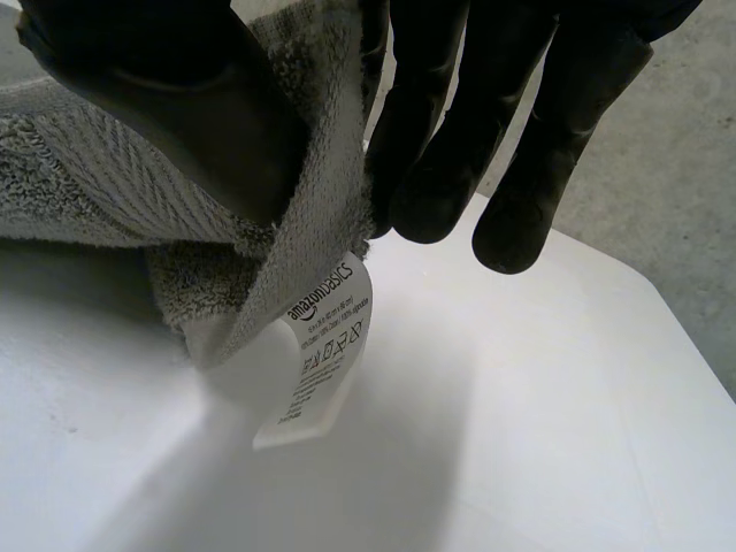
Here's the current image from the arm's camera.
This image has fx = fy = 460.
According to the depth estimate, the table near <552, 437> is 0.224 m from the camera.
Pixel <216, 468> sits 0.146 m from the camera.
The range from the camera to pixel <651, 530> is 0.197 m.
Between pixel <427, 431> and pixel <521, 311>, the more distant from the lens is pixel <521, 311>.
